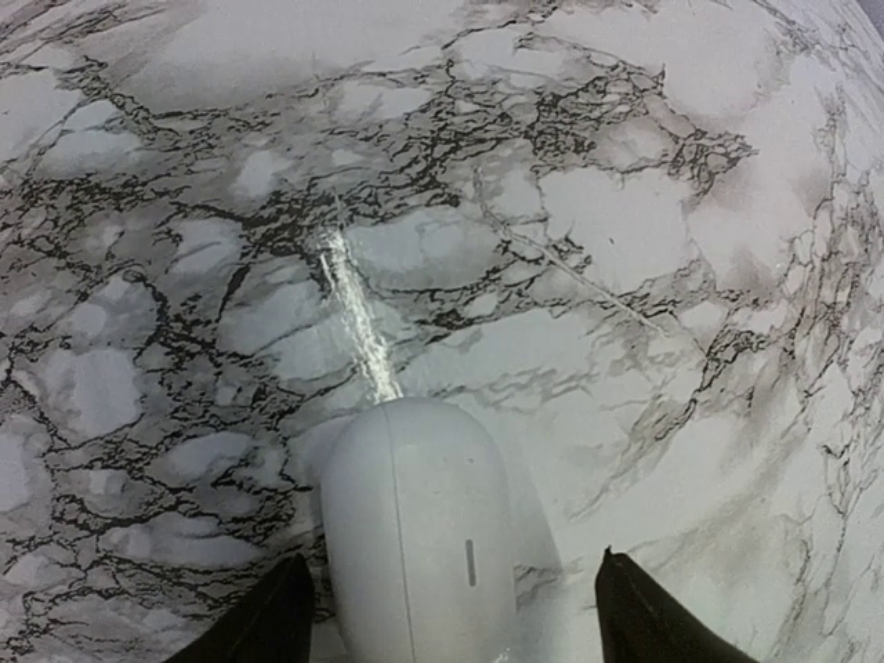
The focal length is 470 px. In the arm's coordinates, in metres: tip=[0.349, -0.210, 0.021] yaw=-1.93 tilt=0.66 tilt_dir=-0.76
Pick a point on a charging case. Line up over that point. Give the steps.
Charging case: at (412, 484)
Spot straight below the gripper: (454, 583)
Gap right in the image ≈ -0.010 m
Gap up in the image ≈ 0.024 m
Image right, in the arm's axes = (cos(yaw), sin(yaw)) = (cos(-1.93), sin(-1.93)) = (-0.352, -0.936)
Image up, in the arm's axes = (-sin(yaw), cos(yaw)) = (0.936, -0.352)
Move = gap right × image right + gap up × image up = -0.010 × (-0.352, -0.936) + 0.024 × (0.936, -0.352) = (0.026, 0.001) m
Target = tip + move = (0.349, -0.210) + (0.026, 0.001) = (0.375, -0.209) m
Distance to move = √(0.026² + 0.001²) = 0.026 m
Lined up before moving (within 0.02 m)? 0.026 ≥ 0.02, so no
